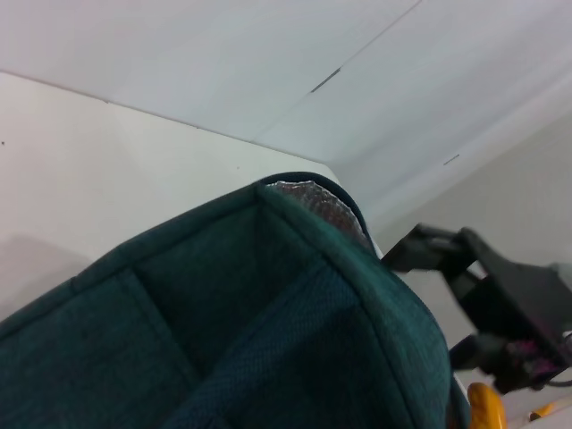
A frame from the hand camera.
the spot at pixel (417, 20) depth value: 0.612 m
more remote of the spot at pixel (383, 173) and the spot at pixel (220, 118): the spot at pixel (383, 173)
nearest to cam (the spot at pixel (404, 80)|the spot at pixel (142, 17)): the spot at pixel (142, 17)
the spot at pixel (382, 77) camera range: 0.704 m
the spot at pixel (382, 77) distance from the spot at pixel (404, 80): 0.054 m
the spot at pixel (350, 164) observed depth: 0.964 m
